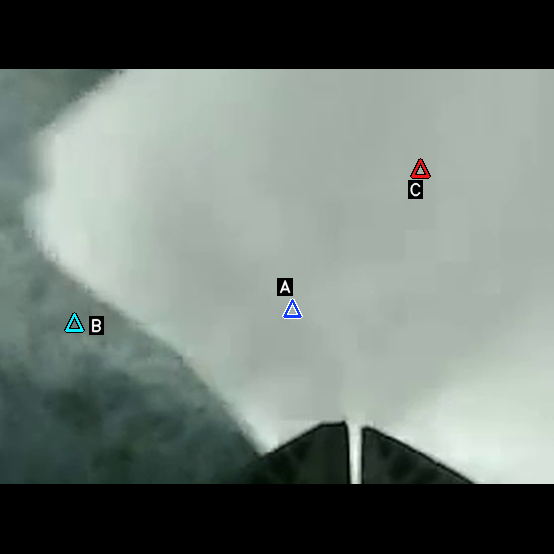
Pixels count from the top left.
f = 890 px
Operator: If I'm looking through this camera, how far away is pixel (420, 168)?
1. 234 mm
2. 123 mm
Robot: 2
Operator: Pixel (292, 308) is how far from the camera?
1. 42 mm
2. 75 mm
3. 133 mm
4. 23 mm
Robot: 3
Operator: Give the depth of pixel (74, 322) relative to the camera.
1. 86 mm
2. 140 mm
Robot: 2
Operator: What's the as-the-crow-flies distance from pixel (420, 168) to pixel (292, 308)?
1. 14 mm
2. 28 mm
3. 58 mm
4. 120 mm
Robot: 2
